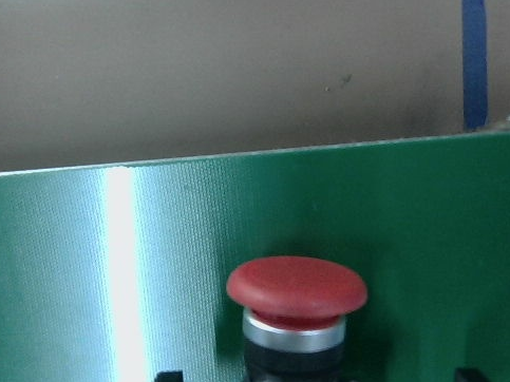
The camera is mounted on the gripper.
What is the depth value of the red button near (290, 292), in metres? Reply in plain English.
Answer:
The z-distance from the camera to the red button near (290, 292) is 0.140 m.
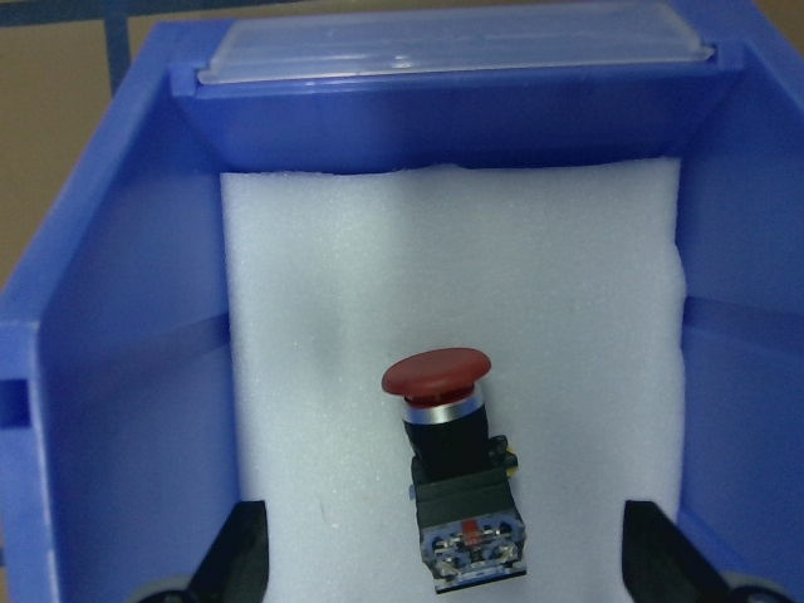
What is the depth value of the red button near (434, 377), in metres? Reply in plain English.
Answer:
The z-distance from the camera to the red button near (434, 377) is 0.190 m.
